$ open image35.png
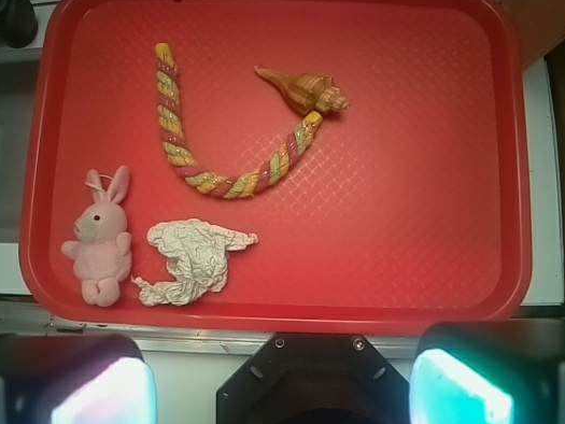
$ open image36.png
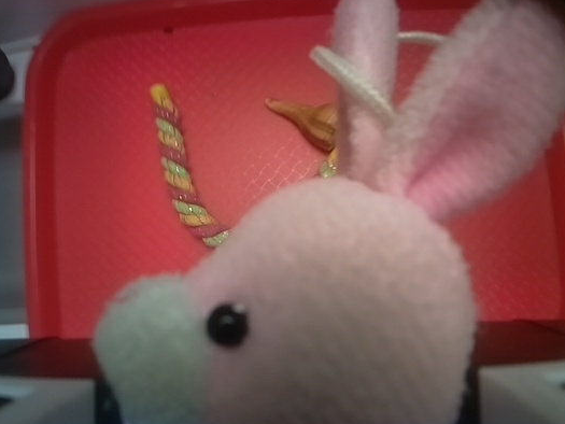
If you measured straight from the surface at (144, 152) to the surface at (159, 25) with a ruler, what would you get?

10.4 centimetres

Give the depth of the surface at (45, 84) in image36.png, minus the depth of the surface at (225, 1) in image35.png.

-4.3 centimetres

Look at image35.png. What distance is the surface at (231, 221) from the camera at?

29.0 centimetres

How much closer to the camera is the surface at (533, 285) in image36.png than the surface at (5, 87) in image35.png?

6.4 centimetres

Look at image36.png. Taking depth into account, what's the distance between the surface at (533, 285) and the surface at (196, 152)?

27.1 centimetres

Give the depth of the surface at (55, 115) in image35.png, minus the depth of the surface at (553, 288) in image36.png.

4.5 centimetres

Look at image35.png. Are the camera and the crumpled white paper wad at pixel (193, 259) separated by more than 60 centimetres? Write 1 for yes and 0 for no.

0

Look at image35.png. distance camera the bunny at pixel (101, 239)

25.7 centimetres

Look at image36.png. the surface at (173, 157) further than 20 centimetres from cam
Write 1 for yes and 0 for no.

1

